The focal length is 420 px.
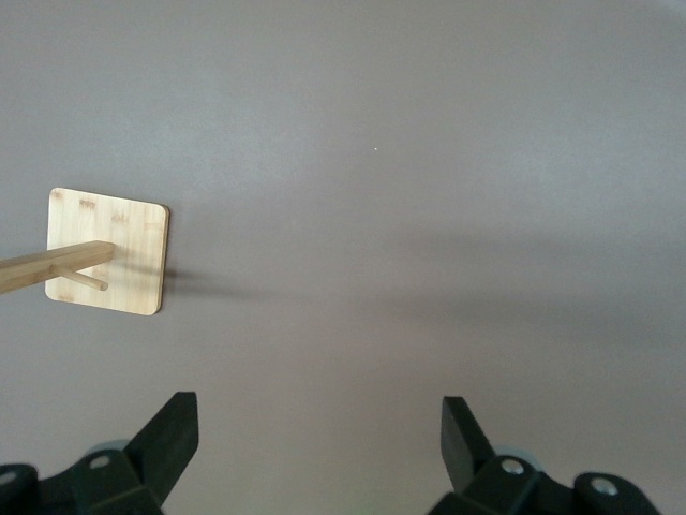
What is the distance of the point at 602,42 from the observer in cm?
54.7

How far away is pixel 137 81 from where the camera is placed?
0.553 metres

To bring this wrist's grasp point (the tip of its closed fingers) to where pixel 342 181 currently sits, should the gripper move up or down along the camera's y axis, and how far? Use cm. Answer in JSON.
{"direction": "up", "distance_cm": 17.3}

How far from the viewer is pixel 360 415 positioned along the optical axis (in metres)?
0.633

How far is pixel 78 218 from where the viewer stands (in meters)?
0.572

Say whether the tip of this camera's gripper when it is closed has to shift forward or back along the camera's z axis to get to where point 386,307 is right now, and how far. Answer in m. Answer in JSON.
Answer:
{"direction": "forward", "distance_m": 0.441}

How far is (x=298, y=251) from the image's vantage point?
0.592 m

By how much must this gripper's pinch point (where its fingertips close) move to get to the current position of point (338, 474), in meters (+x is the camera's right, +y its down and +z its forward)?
(-0.003, 0.271, 0.485)

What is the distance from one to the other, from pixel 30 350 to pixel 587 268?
830mm

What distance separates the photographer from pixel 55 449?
0.640 metres

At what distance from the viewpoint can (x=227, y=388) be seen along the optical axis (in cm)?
62.6

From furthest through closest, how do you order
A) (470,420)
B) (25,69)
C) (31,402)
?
1. (31,402)
2. (25,69)
3. (470,420)

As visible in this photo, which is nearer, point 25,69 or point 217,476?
point 25,69

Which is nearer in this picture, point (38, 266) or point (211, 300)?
point (38, 266)

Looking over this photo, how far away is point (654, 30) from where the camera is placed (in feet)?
1.789

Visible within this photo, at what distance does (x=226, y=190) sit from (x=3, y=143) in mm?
310

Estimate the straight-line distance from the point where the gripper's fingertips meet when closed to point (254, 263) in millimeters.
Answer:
451

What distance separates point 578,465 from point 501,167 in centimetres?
47.9

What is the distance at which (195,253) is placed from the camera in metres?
0.592

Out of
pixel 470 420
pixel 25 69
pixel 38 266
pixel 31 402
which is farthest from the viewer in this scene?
pixel 31 402

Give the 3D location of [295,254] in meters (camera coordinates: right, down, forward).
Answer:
(-0.073, -0.010, 0.593)

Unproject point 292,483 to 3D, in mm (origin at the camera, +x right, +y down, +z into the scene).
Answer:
(-86, 349, 652)

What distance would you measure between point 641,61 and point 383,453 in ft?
2.179

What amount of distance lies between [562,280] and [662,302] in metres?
0.156

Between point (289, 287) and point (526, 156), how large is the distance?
37.9 centimetres

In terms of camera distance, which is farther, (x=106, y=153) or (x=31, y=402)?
(x=31, y=402)

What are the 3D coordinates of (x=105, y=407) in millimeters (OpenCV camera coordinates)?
(-368, 222, 630)
